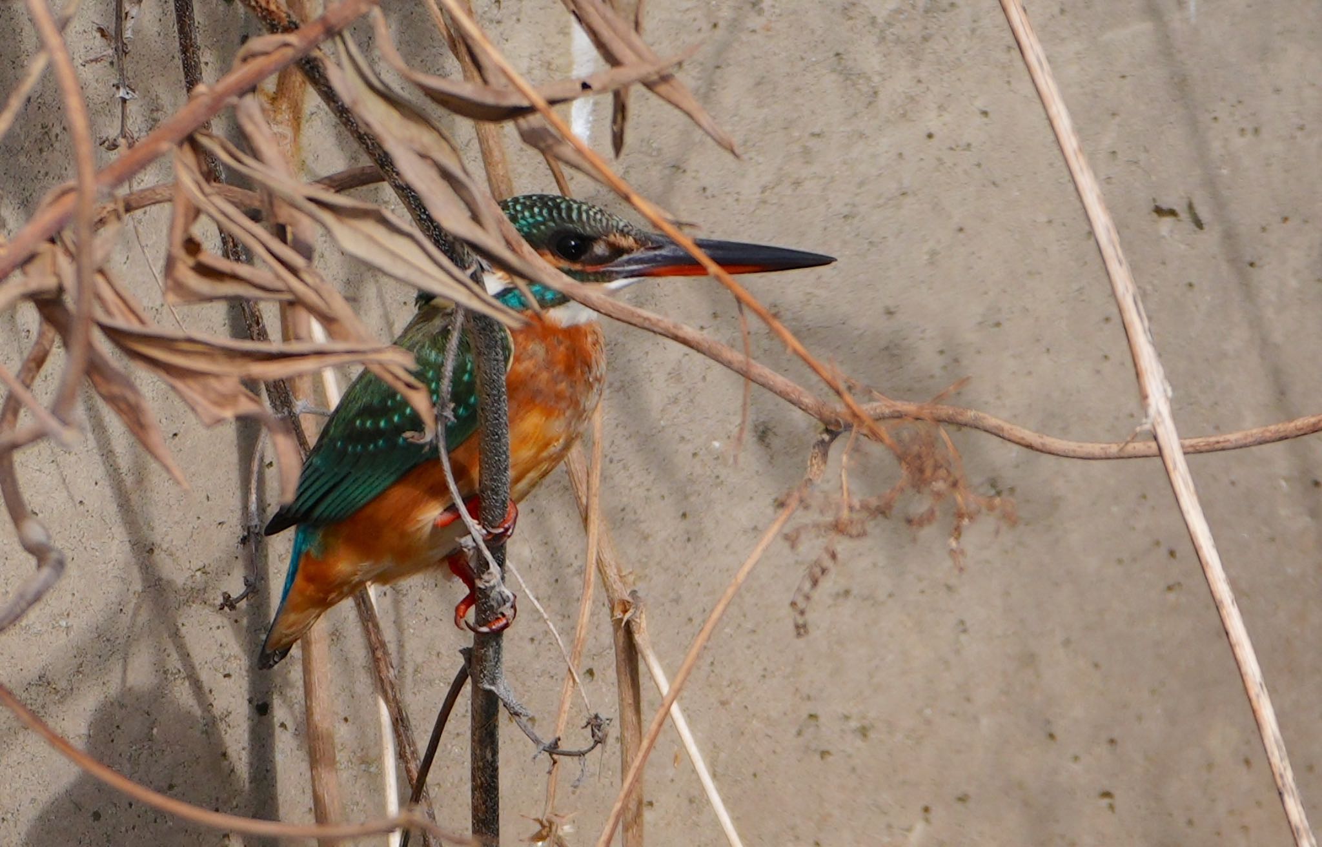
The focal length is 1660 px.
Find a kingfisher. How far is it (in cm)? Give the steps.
Position in the image: (549, 412)
Edge pixels: (259, 662), (656, 234)
Size in the image = √((656 − 259)² + (662 − 234)²) = 584 px
Physical size ≈ 12.2 cm
Depth = focal length × physical size / size in the image = 1660 × 12.2 / 584 = 34.7 cm
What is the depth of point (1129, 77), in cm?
36.5
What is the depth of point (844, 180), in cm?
38.4
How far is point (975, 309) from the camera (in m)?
0.382
